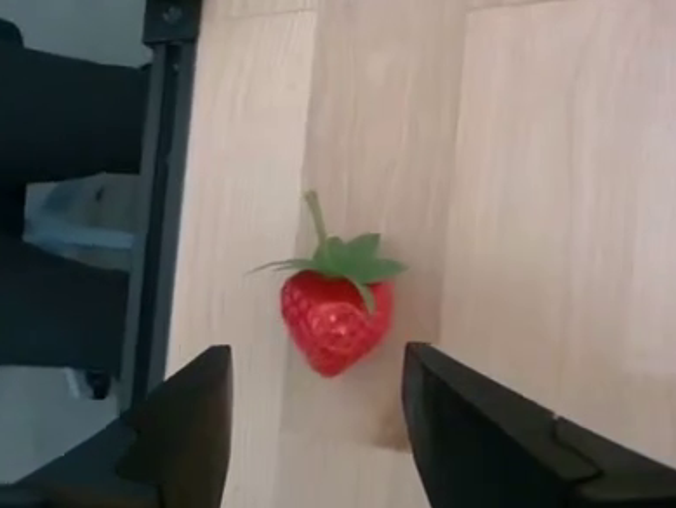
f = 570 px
- Is it the case that the strawberry is closer to the camera than point column 435, row 148? True or false?
- True.
- Q: distance between point column 402, row 244 and point column 496, row 106 in m?
- My estimate is 0.047 m.
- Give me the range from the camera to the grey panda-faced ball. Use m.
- This photo doesn't show any grey panda-faced ball.
